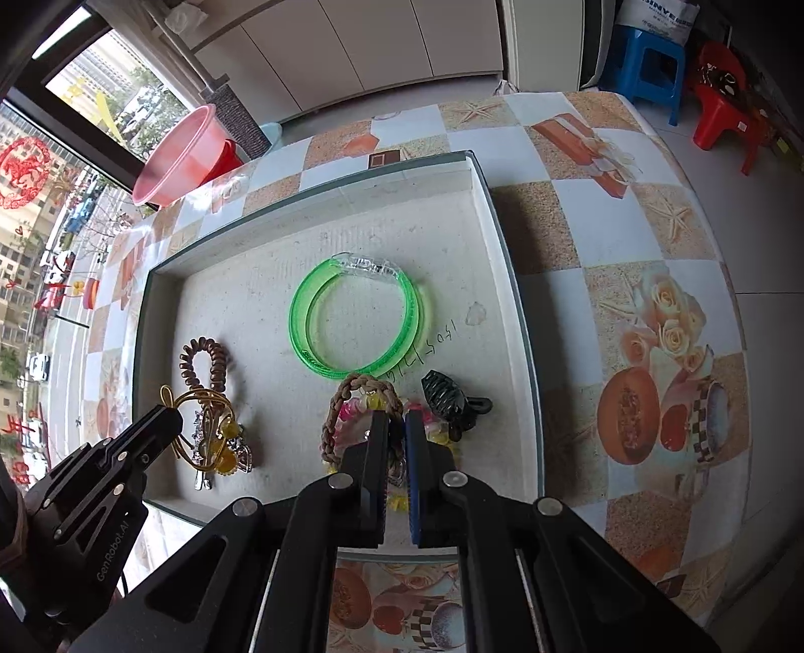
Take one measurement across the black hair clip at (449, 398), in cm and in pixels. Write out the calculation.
True size ≈ 3.5 cm
Endpoints: (426, 374), (474, 424)
Apparent size = sqrt((474 - 426)^2 + (424 - 374)^2) = 69 px
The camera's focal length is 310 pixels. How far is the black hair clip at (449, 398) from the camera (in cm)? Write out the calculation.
Depth = focal length * true size / apparent size = 310 * 3.5 / 69 = 15.7 cm
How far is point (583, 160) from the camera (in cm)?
16.4
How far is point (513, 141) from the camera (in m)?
0.184
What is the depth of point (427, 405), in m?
0.157
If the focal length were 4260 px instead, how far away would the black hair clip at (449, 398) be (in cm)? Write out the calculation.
Depth = focal length * true size / apparent size = 4260 * 3.5 / 69 = 216.1 cm
